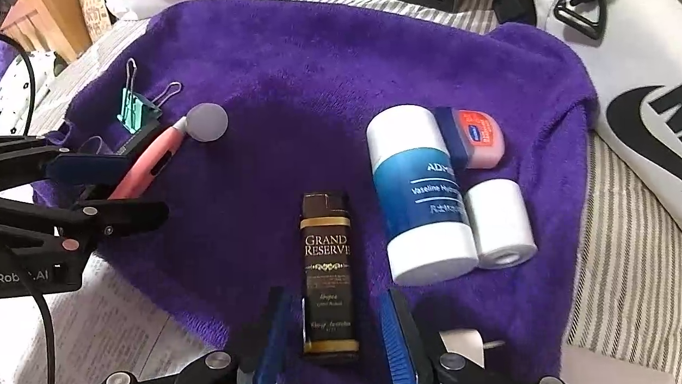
Consider two statements: the brown bottle at 327,304 is to the right of the blue-white Vaseline bottle at 430,248, and the brown bottle at 327,304 is to the left of the blue-white Vaseline bottle at 430,248. Which statement fails, the second claim or the first claim? the first claim
If you spun the picture half a turn, which of the brown bottle at 327,304 or the white roll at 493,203 would sit lower in the frame? the white roll
Which sits closer to the frame's right border: the brown bottle at 327,304 or the white roll? the white roll
